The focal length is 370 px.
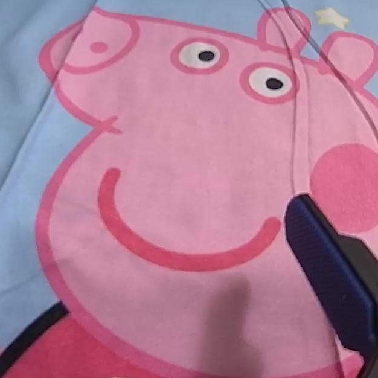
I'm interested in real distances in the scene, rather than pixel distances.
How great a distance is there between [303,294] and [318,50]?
149mm

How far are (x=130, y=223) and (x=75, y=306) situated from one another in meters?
0.04

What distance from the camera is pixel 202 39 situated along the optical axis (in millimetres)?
214

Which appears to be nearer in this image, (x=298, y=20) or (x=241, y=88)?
(x=241, y=88)

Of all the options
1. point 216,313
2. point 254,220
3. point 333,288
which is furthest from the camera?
point 254,220

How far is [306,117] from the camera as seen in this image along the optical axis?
18.0 cm

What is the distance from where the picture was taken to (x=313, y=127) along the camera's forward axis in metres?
0.18

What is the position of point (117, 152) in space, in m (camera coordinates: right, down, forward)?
(-0.032, -0.016, 0.168)

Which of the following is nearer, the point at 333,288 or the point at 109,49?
the point at 333,288

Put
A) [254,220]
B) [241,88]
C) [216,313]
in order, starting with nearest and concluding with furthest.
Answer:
[216,313] → [254,220] → [241,88]

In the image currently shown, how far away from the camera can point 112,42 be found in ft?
0.69

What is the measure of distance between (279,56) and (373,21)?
0.10m

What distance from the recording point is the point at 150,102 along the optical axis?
7.28 inches

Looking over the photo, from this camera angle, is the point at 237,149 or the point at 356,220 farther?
the point at 237,149

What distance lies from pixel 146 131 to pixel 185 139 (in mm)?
20

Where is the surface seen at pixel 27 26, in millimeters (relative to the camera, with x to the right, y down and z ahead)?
(-110, -109, 220)

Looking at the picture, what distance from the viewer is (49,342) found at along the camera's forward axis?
0.395 feet

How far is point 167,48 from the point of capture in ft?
0.69

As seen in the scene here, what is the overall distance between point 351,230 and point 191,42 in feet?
0.46

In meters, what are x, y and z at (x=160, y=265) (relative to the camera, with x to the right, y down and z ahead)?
(-0.010, 0.029, 0.140)

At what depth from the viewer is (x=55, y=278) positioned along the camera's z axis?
13.4 centimetres

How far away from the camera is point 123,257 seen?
0.14 m

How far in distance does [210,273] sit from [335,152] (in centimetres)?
8.3
